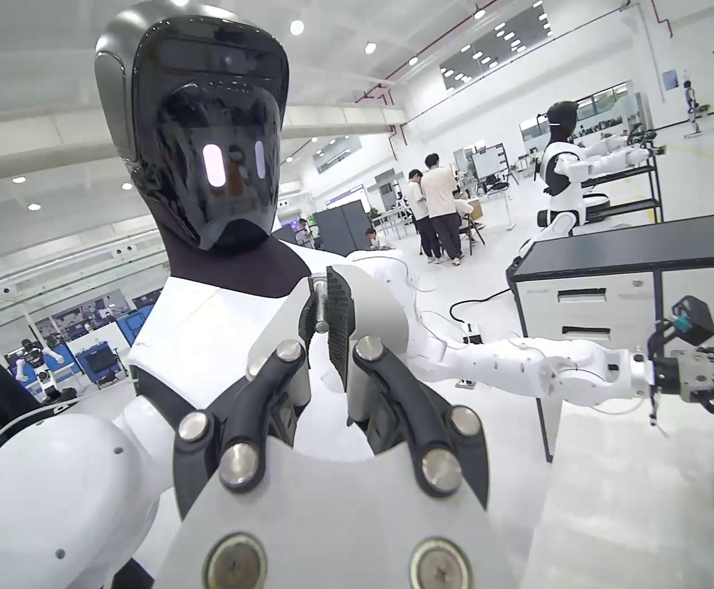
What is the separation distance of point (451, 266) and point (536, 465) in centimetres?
268.8

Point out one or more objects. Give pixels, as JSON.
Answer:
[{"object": "threaded metal bolt", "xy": [319, 312]}]

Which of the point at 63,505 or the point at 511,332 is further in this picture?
the point at 511,332

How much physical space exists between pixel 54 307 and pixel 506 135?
31.794ft

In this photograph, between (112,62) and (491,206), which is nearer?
(112,62)

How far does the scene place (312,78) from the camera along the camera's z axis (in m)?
4.904

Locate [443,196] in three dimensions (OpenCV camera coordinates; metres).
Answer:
(1.264, -1.158, 3.437)

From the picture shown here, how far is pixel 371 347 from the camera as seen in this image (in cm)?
8.7

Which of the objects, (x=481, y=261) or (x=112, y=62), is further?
(x=481, y=261)

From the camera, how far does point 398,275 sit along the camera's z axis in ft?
1.453

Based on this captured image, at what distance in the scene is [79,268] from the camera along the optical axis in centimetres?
501.9

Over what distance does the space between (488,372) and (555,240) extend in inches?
30.19

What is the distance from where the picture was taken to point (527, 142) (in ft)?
17.677

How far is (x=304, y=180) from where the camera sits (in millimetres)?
6001

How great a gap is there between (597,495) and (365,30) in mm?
5872

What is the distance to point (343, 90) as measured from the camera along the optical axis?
5.691m

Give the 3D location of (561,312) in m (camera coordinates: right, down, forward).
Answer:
(0.661, 0.080, 0.786)

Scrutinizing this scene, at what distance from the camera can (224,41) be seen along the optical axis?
8.18 inches
